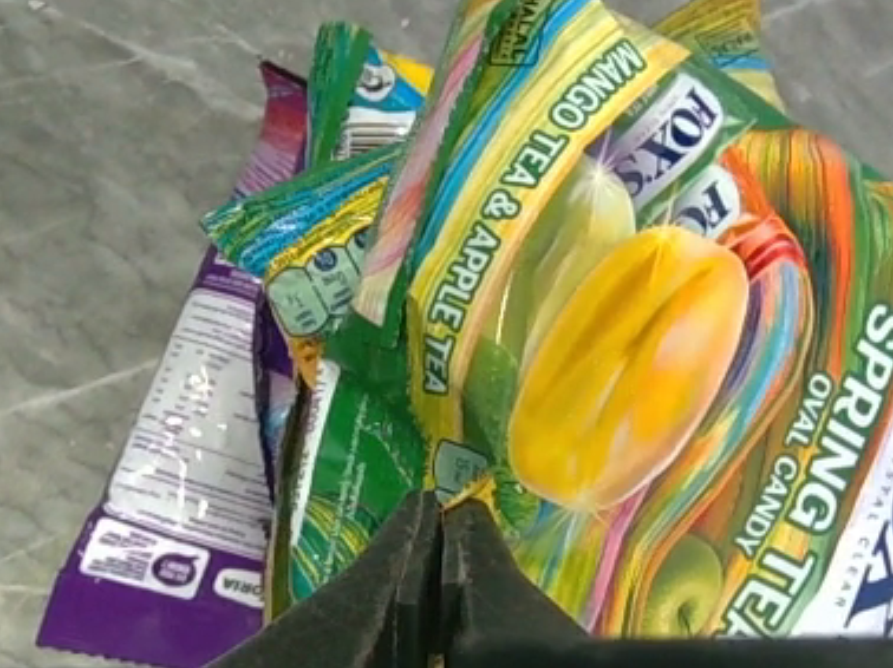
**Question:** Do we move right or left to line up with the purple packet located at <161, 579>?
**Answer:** left

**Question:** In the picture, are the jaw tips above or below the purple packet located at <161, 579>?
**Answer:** above

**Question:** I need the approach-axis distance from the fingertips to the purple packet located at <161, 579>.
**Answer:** 3.3 centimeters

